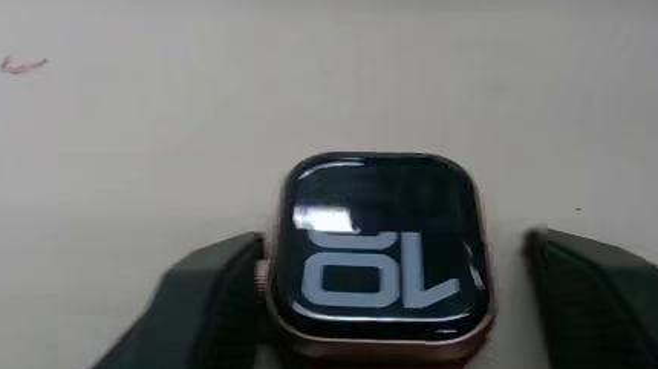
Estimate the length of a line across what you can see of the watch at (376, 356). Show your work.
Actual span ≈ 2.6 cm
Edges: (289, 356), (470, 356)
Apparent span = 470 - 289 = 181 px
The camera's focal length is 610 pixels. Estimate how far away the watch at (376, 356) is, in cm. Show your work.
Distance = focal length × actual span / apparent span = 610 × 2.6 / 181 = 8.8 cm
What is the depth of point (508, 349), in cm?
9.7
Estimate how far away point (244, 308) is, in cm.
8.8
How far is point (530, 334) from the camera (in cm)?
9.9
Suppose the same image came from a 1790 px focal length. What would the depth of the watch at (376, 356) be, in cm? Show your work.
Distance = focal length × actual span / apparent span = 1790 × 2.6 / 181 = 25.7 cm
